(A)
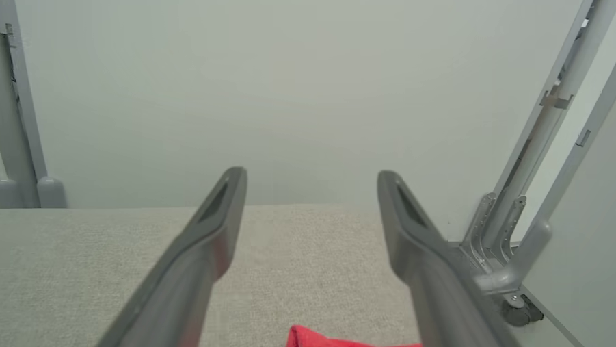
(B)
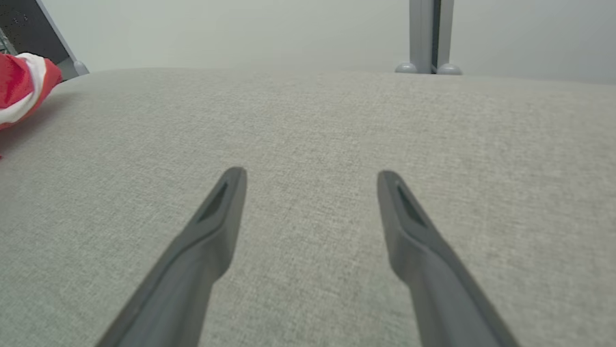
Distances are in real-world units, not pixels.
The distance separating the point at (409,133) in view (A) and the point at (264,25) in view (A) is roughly 14 inches.
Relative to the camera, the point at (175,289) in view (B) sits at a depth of 3 inches.
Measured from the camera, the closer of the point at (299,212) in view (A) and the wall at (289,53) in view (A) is the point at (299,212) in view (A).
